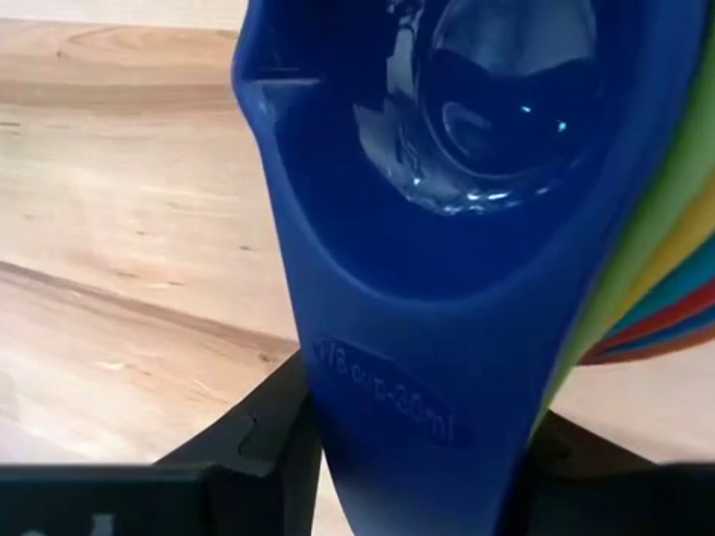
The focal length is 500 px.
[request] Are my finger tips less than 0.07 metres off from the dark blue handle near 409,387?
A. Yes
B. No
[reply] A
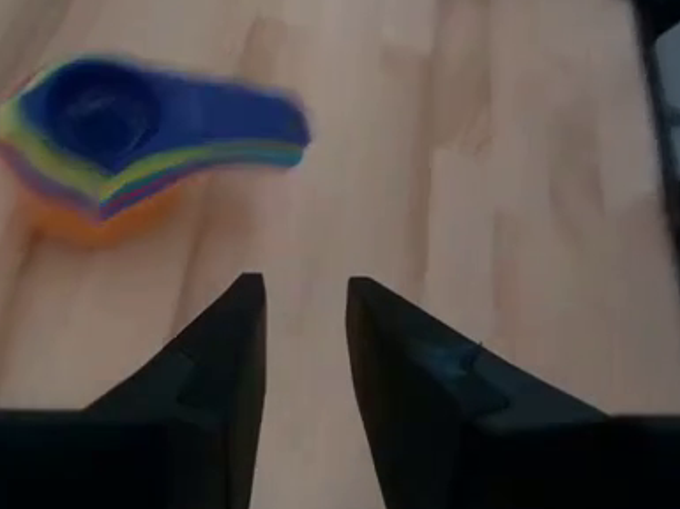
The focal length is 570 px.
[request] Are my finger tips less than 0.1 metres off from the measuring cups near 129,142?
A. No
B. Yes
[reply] A
